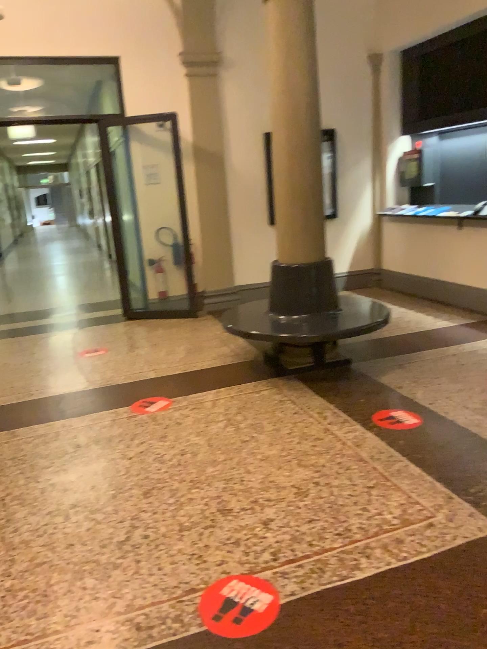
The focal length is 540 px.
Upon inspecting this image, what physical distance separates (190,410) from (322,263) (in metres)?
1.55

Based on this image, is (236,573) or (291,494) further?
(291,494)

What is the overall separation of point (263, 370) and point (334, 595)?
8.02 feet

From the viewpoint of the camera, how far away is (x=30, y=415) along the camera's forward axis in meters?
3.75

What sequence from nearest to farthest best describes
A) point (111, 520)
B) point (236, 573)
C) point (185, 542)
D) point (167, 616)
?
point (167, 616) < point (236, 573) < point (185, 542) < point (111, 520)

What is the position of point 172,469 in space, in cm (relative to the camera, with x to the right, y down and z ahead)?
(-38, 82, 290)

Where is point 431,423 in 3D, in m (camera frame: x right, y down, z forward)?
(1.13, 0.63, 3.21)

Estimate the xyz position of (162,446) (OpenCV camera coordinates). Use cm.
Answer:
(-47, 76, 318)

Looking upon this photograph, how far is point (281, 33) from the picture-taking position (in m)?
3.83

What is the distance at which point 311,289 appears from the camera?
13.7 ft

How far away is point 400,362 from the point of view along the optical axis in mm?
4289

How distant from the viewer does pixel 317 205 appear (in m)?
4.14

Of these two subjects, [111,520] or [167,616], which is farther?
[111,520]

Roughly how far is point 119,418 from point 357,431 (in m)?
1.57

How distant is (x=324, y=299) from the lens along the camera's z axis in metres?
4.22

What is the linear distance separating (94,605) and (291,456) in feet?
4.29

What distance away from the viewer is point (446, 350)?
4.52 m

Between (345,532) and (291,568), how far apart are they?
31 centimetres

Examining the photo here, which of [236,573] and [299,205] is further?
[299,205]

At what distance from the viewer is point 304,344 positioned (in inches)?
164

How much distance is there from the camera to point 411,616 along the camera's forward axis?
1.82 metres

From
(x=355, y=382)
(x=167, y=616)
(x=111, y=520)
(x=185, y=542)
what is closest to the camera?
(x=167, y=616)

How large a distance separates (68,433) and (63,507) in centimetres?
89
